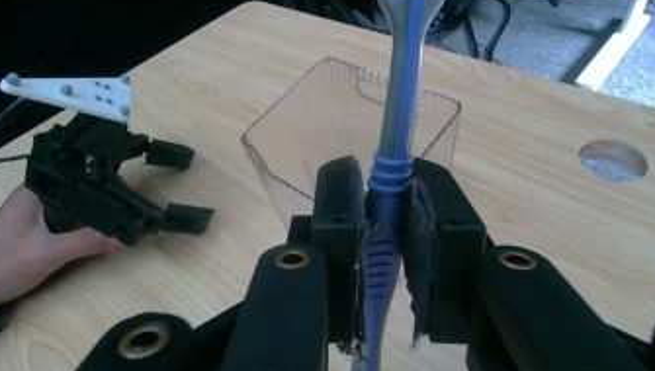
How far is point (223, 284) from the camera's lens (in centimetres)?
32.7

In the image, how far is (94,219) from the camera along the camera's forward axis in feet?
0.998

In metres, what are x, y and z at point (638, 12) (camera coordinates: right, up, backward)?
(1.030, 0.574, -1.359)

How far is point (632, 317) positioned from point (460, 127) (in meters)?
0.202

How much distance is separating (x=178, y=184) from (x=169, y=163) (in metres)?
0.022

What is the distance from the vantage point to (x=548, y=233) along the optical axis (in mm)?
307

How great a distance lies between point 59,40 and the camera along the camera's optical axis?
1.025m

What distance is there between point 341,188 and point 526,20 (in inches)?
70.43

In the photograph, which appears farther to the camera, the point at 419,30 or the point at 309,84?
the point at 309,84

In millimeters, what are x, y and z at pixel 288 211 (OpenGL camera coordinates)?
(-27, -18, -300)

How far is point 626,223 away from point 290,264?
0.321 metres

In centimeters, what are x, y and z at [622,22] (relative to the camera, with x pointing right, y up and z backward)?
(100.5, 55.6, -139.8)

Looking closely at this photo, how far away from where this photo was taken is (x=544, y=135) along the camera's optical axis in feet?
1.215

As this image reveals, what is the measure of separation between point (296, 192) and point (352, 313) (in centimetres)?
18.3

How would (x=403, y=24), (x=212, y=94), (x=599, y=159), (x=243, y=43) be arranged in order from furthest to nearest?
(x=243, y=43)
(x=212, y=94)
(x=599, y=159)
(x=403, y=24)

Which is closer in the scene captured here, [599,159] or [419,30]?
[419,30]

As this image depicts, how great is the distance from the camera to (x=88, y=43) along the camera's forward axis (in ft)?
3.545

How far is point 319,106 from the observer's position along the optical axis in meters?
0.314

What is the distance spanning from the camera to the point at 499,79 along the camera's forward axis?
431 millimetres

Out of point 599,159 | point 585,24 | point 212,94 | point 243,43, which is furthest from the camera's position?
point 585,24

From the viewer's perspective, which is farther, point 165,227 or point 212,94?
point 212,94

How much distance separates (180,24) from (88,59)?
28.8 centimetres

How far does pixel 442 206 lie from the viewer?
82 mm
